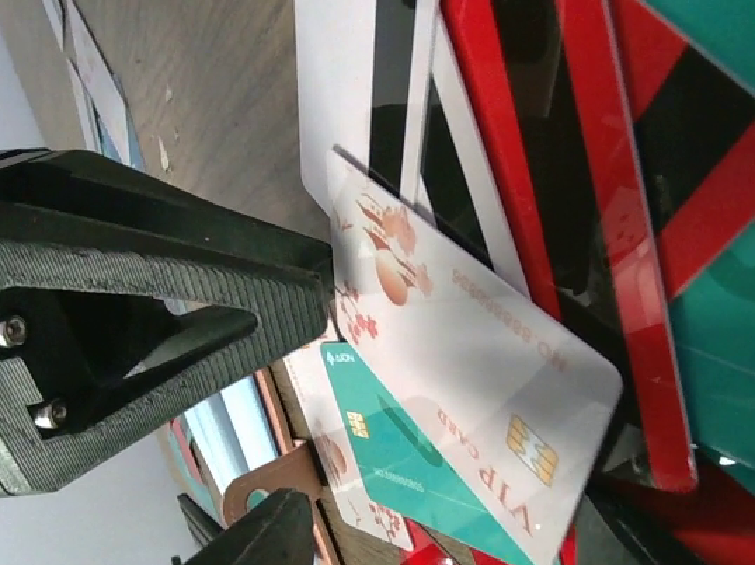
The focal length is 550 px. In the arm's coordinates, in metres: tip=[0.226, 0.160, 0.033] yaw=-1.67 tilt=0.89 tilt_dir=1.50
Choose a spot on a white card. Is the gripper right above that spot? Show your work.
White card: pixel (511, 396)
Spot straight below the gripper: (514, 476)
Offset right in the image ≈ -0.002 m
Offset up in the image ≈ 0.018 m
Image right, in the arm's axes = (cos(yaw), sin(yaw)) = (cos(-1.67), sin(-1.67)) = (-0.099, -0.995)
Image up, in the arm's axes = (-sin(yaw), cos(yaw)) = (0.995, -0.099)
Move = offset right * image right + offset up * image up = -0.002 * (-0.099, -0.995) + 0.018 * (0.995, -0.099) = (0.018, 0.000) m
Goal = tip + move = (0.226, 0.160) + (0.018, 0.000) = (0.244, 0.160) m
Distance to move = sqrt(0.018^2 + 0.000^2) = 0.018 m
Lined up (within 0.02 m)? 0.018 < 0.02, so yes
